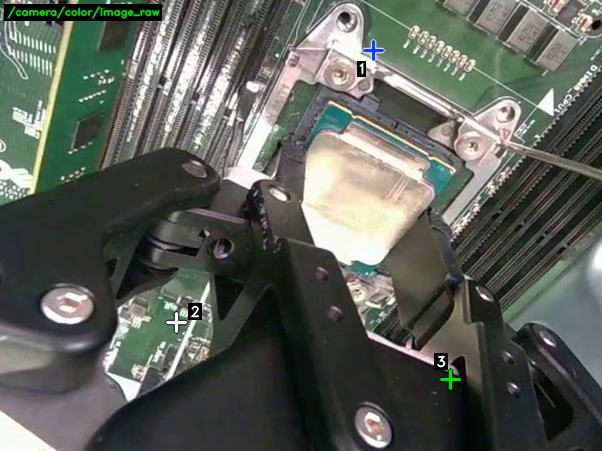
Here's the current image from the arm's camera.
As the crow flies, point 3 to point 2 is 5.6in.
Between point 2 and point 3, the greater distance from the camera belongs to point 2.
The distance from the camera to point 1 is 5.2in.
